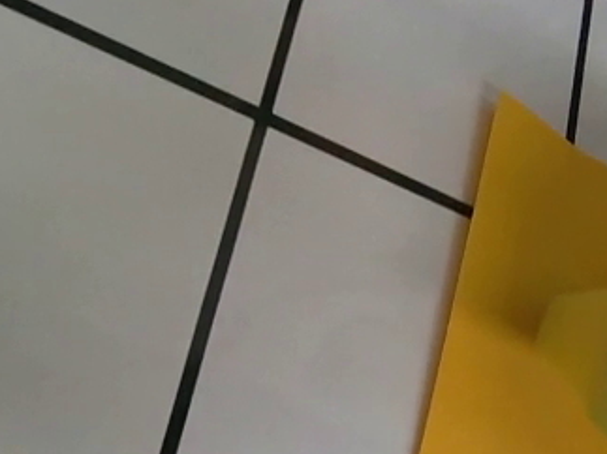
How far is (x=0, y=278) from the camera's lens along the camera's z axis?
0.151m

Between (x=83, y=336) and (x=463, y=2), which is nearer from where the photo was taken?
(x=83, y=336)

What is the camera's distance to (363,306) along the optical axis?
7.50 inches

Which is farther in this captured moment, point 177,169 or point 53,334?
point 177,169

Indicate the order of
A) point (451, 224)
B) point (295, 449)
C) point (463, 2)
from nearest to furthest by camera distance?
point (295, 449)
point (451, 224)
point (463, 2)

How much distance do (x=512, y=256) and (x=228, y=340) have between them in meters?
0.091

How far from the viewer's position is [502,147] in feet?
0.734

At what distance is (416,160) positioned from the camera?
20.9cm

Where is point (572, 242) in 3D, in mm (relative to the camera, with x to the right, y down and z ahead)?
(81, 5, 229)

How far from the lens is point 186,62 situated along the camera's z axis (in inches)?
7.16

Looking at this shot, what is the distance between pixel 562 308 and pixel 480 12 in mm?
94

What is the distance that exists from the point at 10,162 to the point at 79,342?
4.2 cm

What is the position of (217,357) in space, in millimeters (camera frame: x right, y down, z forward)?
(-20, 30, 169)

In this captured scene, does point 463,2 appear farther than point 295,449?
Yes

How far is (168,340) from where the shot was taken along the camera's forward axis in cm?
16.5

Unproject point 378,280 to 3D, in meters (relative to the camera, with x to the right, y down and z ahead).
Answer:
(0.019, 0.014, 0.194)

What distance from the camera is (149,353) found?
0.532ft

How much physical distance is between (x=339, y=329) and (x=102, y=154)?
0.071 meters

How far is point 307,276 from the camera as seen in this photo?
185 mm

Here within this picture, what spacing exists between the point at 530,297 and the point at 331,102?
0.081 meters

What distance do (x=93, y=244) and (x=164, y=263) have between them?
0.055 feet

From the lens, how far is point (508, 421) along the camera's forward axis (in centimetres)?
20.4

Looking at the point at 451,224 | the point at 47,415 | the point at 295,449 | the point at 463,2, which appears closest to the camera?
the point at 47,415
